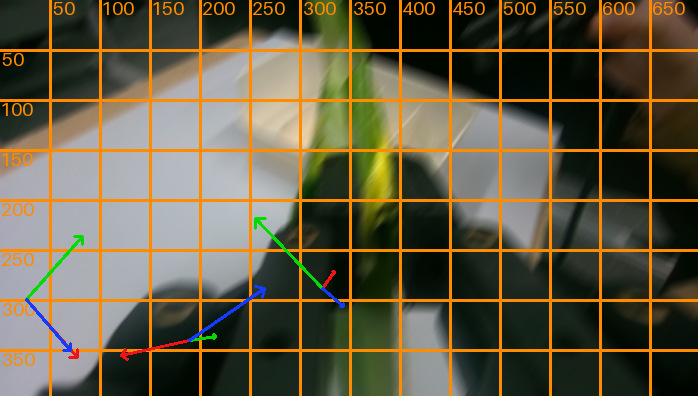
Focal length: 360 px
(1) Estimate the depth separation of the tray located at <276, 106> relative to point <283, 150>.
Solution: 67 millimeters
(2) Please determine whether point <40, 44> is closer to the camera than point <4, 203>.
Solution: No
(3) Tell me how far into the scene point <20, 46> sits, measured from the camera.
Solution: 1659 millimeters
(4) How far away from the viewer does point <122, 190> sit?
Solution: 370 millimeters
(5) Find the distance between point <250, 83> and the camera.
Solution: 394 millimeters
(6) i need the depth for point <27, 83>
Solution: 1599 millimeters
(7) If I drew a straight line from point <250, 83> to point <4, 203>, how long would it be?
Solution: 267 millimeters
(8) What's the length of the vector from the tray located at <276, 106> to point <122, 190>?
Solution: 194 millimeters
